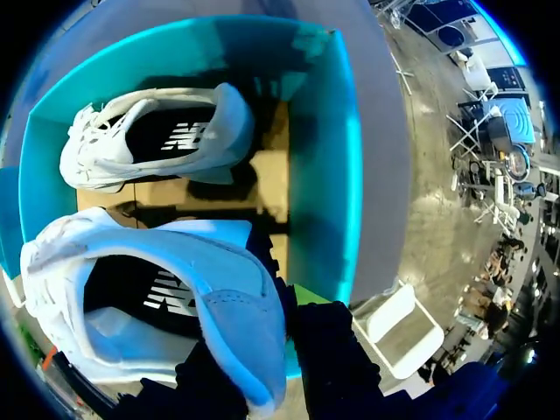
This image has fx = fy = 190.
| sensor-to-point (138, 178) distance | 0.191 metres. |
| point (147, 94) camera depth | 0.098 metres. |
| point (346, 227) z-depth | 0.109 metres. |
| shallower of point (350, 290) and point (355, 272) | Point (350, 290). |
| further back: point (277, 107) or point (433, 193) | Point (433, 193). |
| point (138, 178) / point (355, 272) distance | 0.363 metres. |
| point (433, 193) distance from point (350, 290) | 1.890 metres. |
